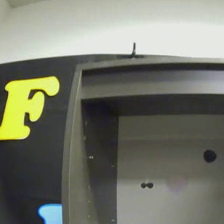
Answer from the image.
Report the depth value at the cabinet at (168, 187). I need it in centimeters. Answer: about 58.3cm
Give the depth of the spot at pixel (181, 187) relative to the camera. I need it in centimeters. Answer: about 57.4cm
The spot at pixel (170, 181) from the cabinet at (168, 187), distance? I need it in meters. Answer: about 0.019m
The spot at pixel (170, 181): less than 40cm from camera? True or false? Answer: false
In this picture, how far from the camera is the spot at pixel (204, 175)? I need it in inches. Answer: about 22.4in
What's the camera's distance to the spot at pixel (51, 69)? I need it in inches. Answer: about 40.1in
